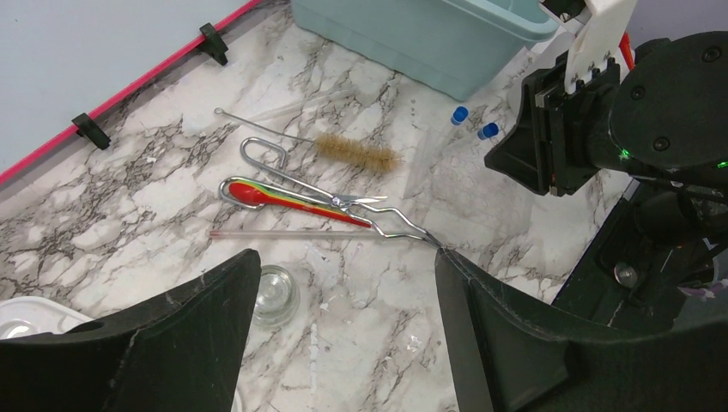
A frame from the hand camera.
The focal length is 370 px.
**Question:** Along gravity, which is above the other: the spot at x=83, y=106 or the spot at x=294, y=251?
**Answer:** the spot at x=83, y=106

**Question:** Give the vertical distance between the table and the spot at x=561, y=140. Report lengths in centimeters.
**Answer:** around 16.8 cm

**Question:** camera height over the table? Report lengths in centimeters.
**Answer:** around 36.3 cm

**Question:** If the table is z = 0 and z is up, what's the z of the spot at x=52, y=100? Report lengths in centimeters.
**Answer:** around 4.4 cm

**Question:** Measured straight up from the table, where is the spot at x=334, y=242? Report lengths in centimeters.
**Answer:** around 0.0 cm

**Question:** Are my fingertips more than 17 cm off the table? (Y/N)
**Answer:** Y

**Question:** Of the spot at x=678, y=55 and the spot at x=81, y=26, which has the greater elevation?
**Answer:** the spot at x=678, y=55

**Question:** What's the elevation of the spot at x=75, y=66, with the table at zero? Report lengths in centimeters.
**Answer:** around 5.3 cm

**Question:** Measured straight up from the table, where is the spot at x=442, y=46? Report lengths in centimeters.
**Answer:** around 7.6 cm

